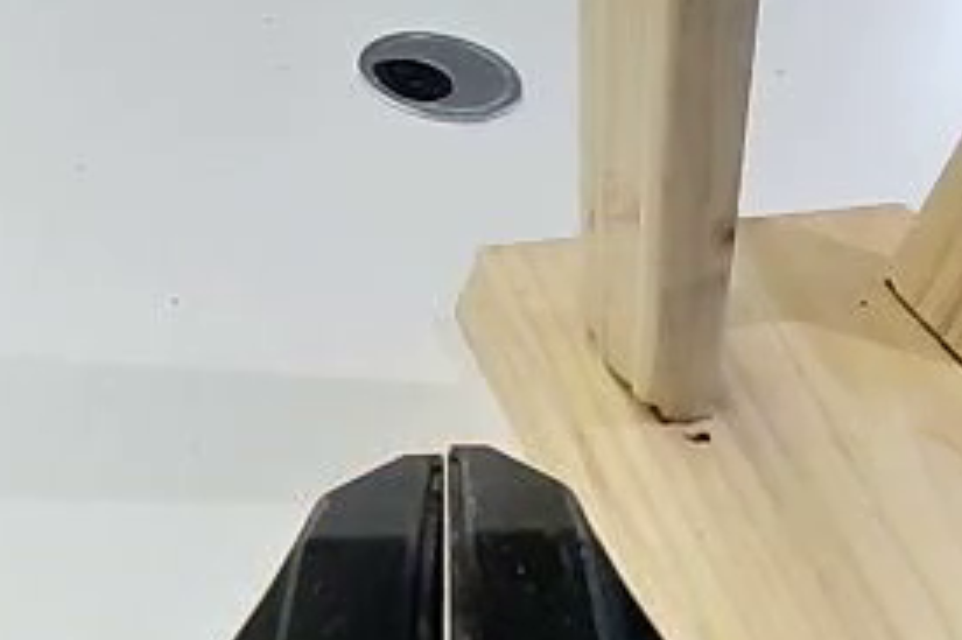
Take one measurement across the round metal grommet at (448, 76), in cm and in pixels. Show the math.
Actual size ≈ 5.6 cm
Edge pixels: (365, 76), (519, 76)
Size in the image = 519 - 365 = 154 px
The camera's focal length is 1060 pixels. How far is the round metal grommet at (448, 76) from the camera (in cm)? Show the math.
Depth = focal length * actual size / size in the image = 1060 * 5.6 / 154 = 38.5 cm
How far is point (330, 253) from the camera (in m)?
0.302
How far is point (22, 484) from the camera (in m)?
0.233
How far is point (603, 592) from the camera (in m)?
0.071
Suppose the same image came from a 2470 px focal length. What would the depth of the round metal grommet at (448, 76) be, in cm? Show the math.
Depth = focal length * actual size / size in the image = 2470 * 5.6 / 154 = 89.8 cm
